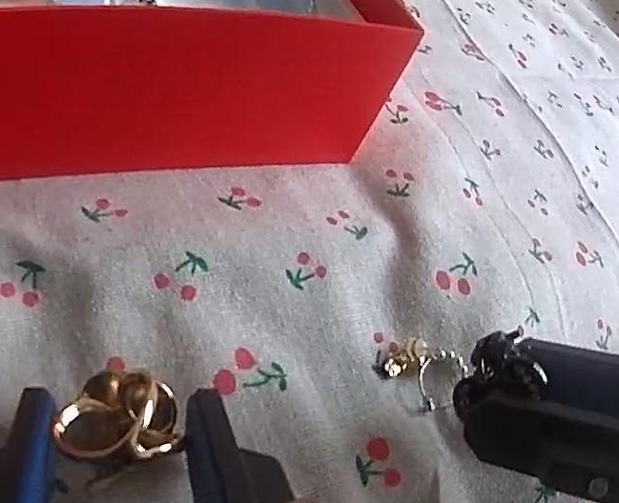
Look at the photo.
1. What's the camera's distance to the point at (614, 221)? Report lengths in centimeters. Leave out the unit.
25.0
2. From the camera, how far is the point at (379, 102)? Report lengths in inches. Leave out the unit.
7.0
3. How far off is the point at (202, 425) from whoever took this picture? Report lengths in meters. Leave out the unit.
0.103
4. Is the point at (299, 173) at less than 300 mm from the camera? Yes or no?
Yes
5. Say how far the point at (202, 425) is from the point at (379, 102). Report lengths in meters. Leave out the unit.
0.115
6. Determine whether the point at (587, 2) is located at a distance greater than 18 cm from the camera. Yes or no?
Yes
